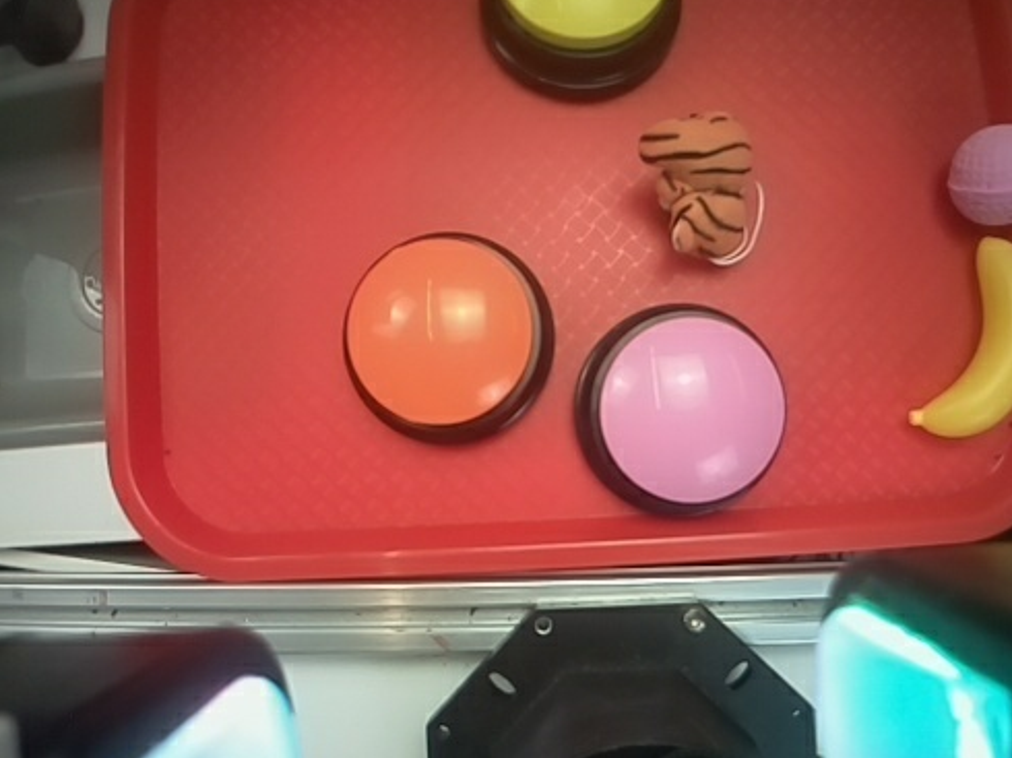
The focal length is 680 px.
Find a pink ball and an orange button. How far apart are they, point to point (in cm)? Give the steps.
Pink ball: at (1002, 172), depth ≈ 25.9 cm
Orange button: at (447, 331), depth ≈ 26.0 cm
Difference in the image plane ≈ 22.9 cm
Depth difference = 26.0 − 25.9 = 0.1 cm
Distance = √(difference in the image plane² + depth difference²) = √(22.9² + 0.1²) = 22.9 cm
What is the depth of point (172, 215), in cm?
29.2
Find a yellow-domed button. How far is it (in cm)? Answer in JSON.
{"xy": [579, 1], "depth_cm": 25.9}
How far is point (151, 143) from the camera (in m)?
0.29
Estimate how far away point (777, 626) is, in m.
0.28
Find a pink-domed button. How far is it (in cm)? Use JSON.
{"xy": [684, 405], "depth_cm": 25.8}
